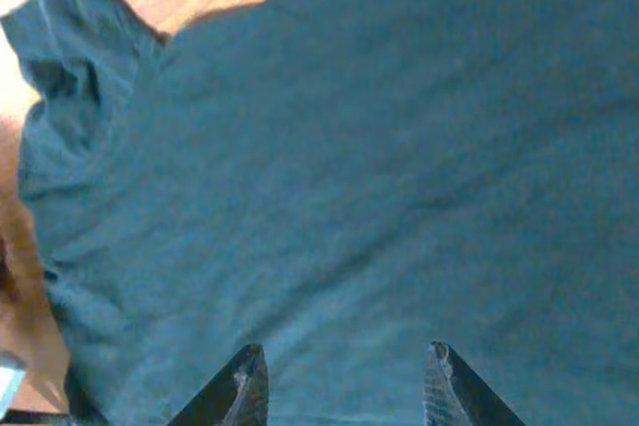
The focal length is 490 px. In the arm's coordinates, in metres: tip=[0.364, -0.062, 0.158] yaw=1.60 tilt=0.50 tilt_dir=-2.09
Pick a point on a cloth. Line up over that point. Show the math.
Cloth: pixel (477, 152)
Spot straight below the gripper: (488, 220)
Gap right in the image ≈ -0.008 m
Gap up in the image ≈ 0.034 m
Image right, in the arm's axes = (cos(yaw), sin(yaw)) = (cos(1.60), sin(1.60)) = (-0.029, 1.000)
Image up, in the arm's axes = (-sin(yaw), cos(yaw)) = (-1.000, -0.029)
Move = gap right × image right + gap up × image up = -0.008 × (-0.029, 1.000) + 0.034 × (-1.000, -0.029) = (-0.034, -0.009) m
Goal = tip + move = (0.364, -0.062) + (-0.034, -0.009) = (0.330, -0.071) m
Length of the move = √((-0.034)² + (-0.009)²) = 0.035 m
Lined up before the move (within 0.02 m)? 0.035 ≥ 0.02, so no
